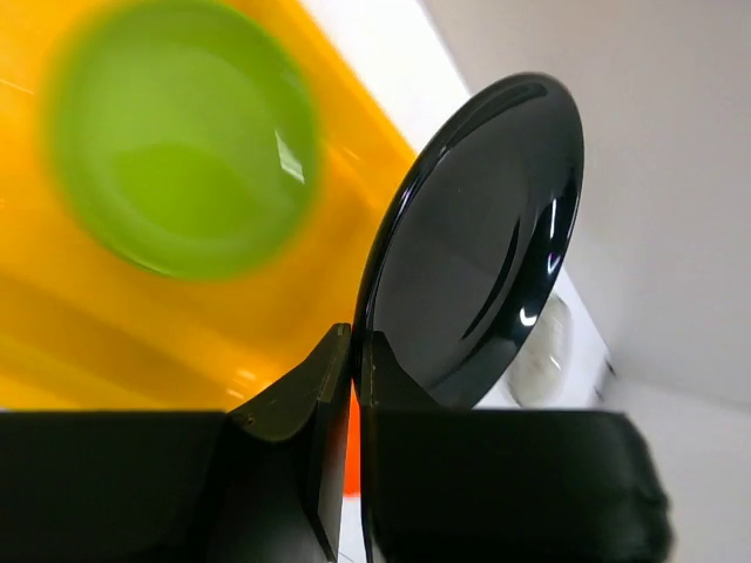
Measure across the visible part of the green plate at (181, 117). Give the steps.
True size ≈ 14.3 cm
Edges: (48, 139), (316, 139)
Size in pixels = 316 − 48 = 268 px
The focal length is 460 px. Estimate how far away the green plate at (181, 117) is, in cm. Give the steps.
Distance from the camera = focal length × true size ÷ size in pixels = 460 × 14.3 ÷ 268 = 24.5 cm
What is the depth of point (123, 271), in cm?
26.2
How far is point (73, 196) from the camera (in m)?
0.219
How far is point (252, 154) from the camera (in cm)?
27.7
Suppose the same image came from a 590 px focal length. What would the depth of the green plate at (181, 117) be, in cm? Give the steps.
Distance from the camera = focal length × true size ÷ size in pixels = 590 × 14.3 ÷ 268 = 31.5 cm
